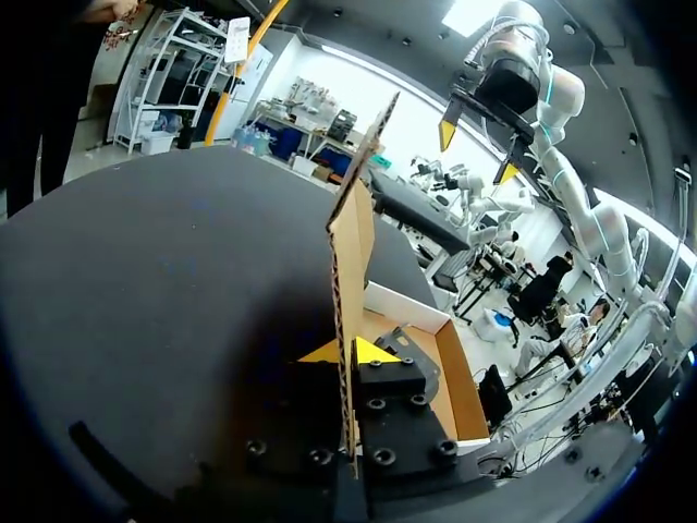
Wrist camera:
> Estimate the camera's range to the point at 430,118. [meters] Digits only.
3.983
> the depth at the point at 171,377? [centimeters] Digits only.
10.9
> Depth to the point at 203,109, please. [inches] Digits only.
98.6
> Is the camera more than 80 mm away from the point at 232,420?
Yep
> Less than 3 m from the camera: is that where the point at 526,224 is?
Nope
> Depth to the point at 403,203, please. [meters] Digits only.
1.326
